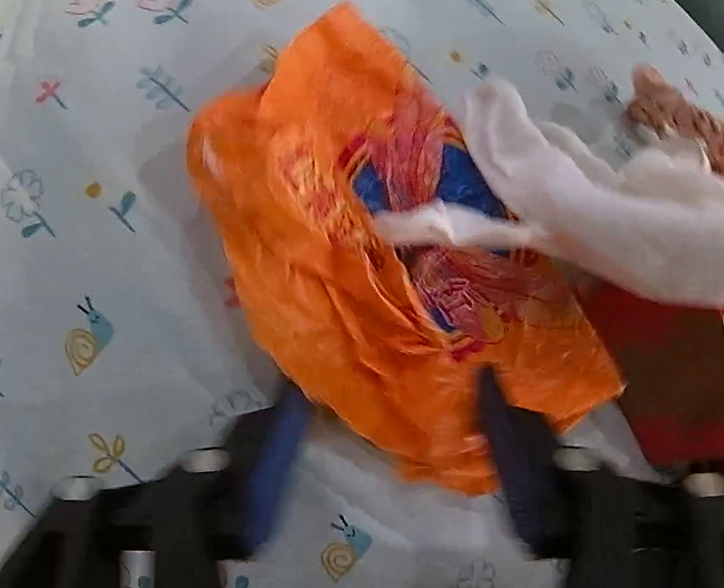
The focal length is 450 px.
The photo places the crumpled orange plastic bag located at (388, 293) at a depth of 0.120 metres.
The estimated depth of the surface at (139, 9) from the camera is 0.128 metres.
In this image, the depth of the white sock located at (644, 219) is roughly 0.101 metres.
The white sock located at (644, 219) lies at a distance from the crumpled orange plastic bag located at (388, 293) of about 0.072 metres.
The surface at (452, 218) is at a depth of 0.124 metres.
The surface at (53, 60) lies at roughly 0.118 metres from the camera.
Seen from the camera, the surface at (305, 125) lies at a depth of 0.114 metres.
